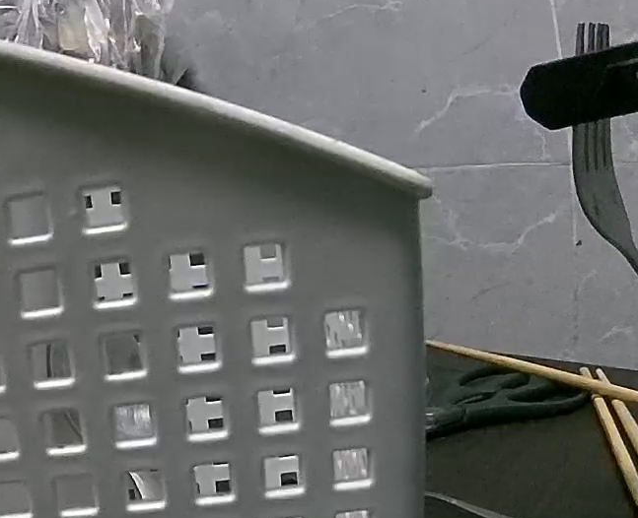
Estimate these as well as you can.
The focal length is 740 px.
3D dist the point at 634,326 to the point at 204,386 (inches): 18.6
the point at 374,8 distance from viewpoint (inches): 23.2
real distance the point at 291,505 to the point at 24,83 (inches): 2.3
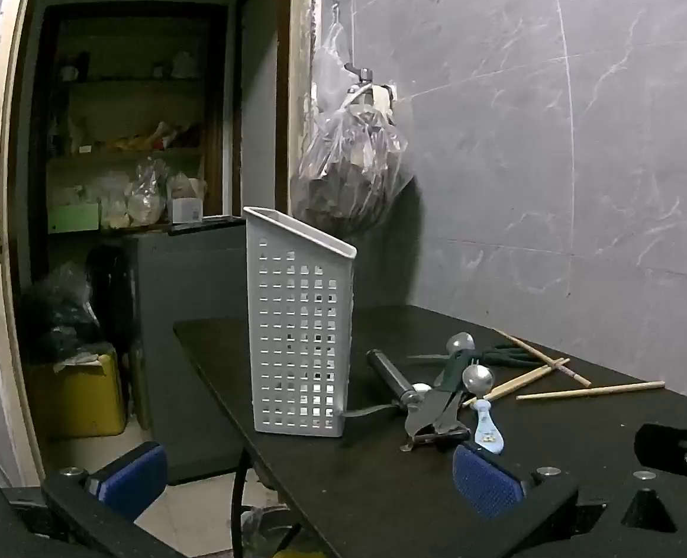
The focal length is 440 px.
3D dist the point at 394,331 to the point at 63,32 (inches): 89.1
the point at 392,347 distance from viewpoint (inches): 23.2
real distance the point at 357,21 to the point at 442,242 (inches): 25.7
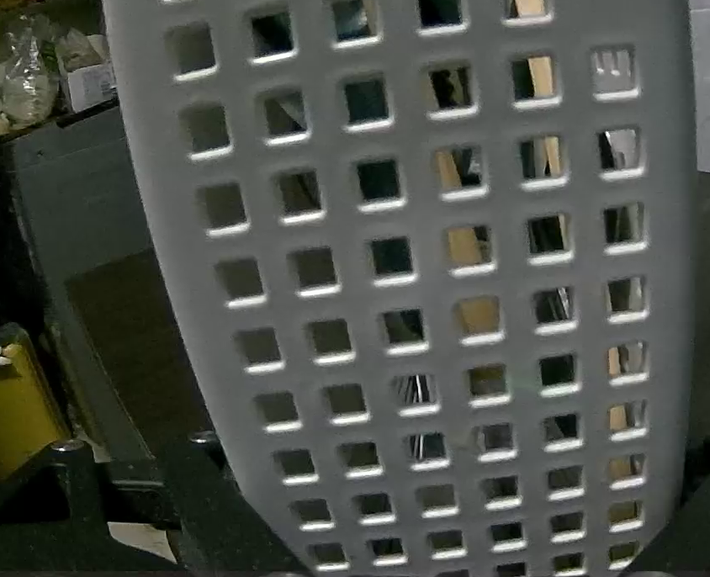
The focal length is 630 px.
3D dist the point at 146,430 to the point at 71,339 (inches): 38.4
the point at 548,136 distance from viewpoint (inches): 2.7
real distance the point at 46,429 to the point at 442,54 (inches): 66.6
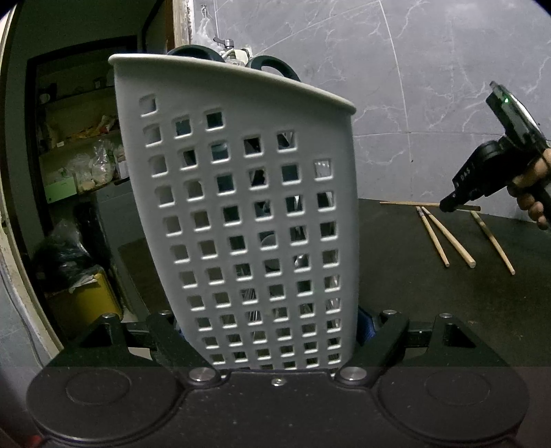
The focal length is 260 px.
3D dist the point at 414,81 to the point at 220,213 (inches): 19.9
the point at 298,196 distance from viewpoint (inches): 2.7
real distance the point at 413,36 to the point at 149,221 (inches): 21.6
